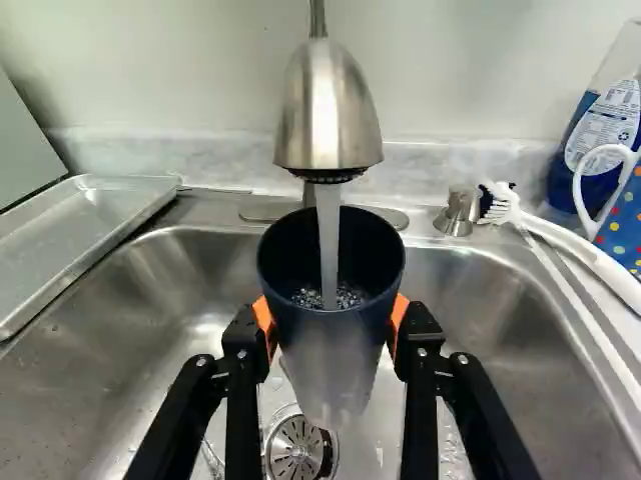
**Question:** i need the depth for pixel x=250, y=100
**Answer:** 37.6 cm

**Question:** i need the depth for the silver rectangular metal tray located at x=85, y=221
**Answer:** 40.7 cm

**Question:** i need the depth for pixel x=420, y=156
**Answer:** 37.1 cm

